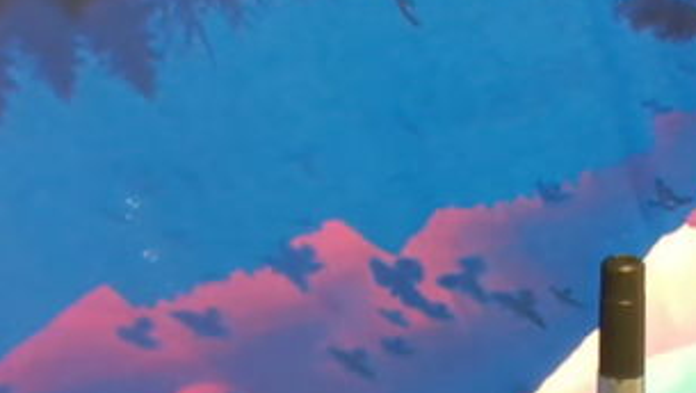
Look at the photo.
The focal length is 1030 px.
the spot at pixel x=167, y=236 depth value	34 cm
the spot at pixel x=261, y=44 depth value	36 cm
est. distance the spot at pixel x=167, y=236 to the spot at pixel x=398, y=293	8 cm
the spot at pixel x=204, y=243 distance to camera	34 cm
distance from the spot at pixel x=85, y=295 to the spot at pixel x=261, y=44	10 cm
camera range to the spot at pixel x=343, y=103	36 cm
